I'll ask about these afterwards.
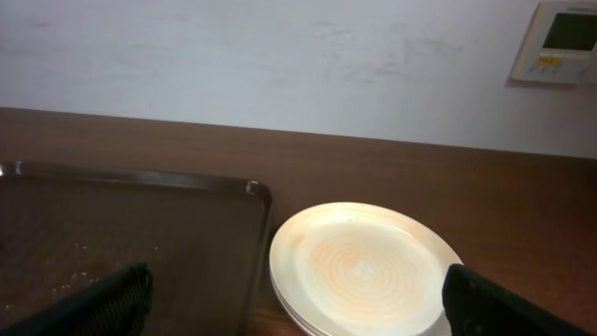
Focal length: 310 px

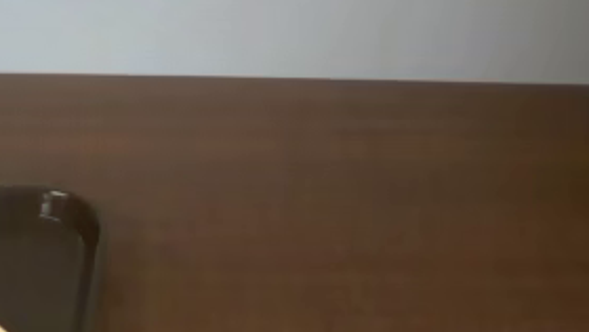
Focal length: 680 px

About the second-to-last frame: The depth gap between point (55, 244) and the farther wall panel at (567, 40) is 0.193 m.
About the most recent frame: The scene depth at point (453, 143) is 0.548 m.
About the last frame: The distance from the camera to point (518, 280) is 0.409 m.
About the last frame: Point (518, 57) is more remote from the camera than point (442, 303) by 0.278 m.
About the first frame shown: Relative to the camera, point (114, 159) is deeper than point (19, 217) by 0.133 m.
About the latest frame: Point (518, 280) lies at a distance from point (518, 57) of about 0.312 m.
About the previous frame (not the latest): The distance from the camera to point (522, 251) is 0.362 m.
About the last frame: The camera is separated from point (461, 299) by 0.388 m.
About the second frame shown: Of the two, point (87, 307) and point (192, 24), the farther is point (192, 24).
